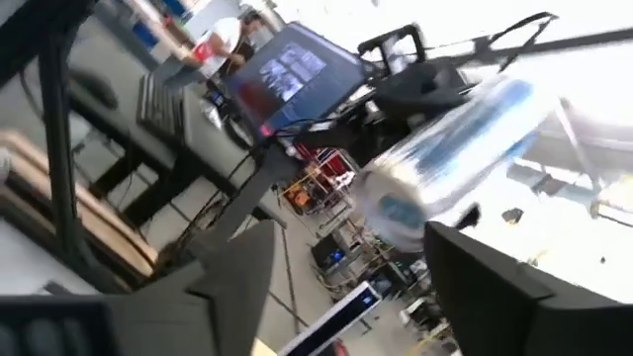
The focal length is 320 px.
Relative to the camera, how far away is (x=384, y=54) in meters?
0.278

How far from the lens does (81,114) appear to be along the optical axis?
806 millimetres

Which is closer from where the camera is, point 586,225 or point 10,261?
point 10,261

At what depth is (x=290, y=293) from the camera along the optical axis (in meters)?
3.653

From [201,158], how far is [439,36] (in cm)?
197.7

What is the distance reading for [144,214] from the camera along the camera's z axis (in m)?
0.915

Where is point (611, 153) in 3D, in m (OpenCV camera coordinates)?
(1.951, -0.177, 2.124)

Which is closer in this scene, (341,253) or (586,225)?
(586,225)

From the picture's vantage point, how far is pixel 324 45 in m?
1.082

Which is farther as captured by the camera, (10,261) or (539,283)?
(10,261)

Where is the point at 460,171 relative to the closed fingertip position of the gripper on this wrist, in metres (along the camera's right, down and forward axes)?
(0.058, -0.023, 0.047)

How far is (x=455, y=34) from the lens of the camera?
2075 millimetres

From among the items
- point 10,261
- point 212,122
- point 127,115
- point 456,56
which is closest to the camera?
point 10,261

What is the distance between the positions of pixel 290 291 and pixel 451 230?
3.842 metres

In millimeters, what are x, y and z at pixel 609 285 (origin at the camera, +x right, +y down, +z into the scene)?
(2416, 880, 2651)

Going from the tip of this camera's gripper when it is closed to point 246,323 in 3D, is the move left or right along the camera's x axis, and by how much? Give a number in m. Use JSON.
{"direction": "left", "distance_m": 0.029}

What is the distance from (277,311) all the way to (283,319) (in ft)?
0.335

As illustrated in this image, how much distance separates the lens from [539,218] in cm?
271.7

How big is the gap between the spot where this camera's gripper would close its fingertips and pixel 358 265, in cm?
493.3

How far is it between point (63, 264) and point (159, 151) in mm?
487

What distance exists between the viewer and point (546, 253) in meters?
2.734

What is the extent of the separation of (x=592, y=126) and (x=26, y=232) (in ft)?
9.146

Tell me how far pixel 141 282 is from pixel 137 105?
70.2 centimetres

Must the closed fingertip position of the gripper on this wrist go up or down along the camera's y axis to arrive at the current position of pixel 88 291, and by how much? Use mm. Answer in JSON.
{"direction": "down", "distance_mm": 147}

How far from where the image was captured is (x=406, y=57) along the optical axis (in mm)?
277

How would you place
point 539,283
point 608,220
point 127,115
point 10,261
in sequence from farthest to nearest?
point 608,220
point 127,115
point 10,261
point 539,283

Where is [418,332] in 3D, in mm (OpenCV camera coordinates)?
(1498, 2329, 4859)
